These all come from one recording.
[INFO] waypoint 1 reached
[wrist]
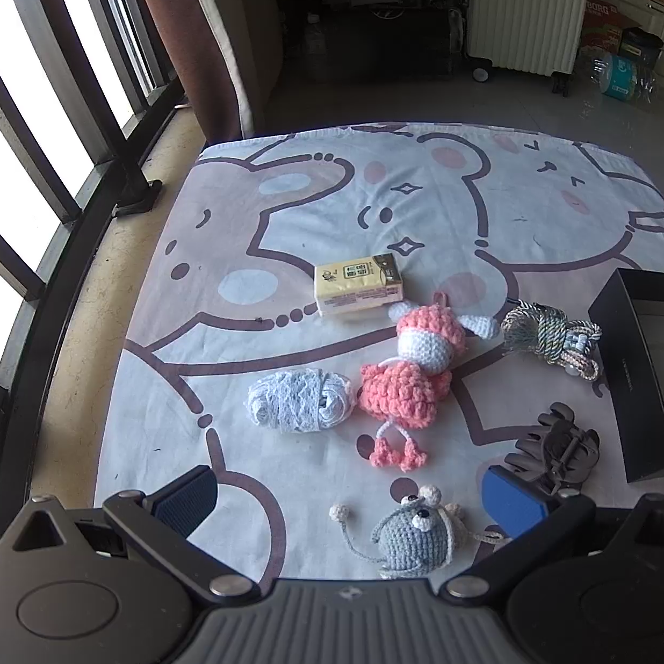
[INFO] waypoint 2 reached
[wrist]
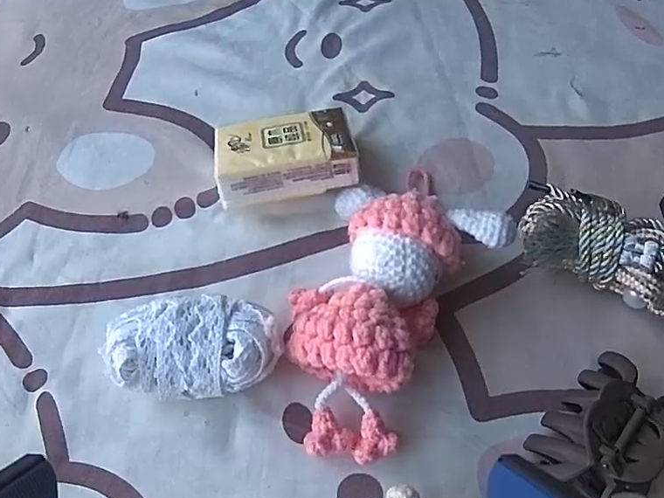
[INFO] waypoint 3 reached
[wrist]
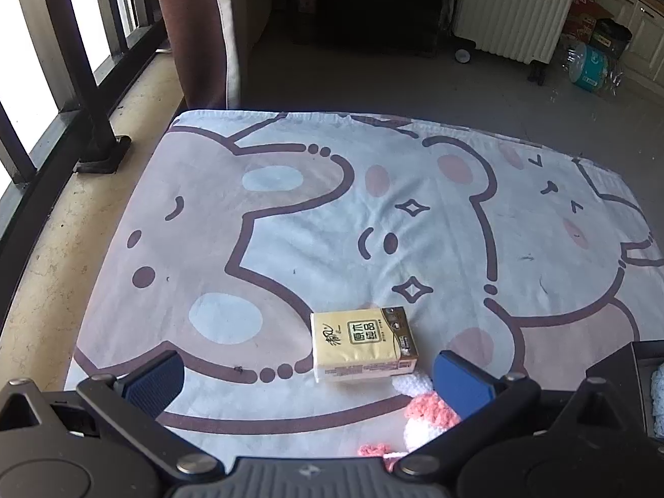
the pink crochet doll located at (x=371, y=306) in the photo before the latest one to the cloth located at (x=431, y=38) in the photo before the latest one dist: 0.24 meters.
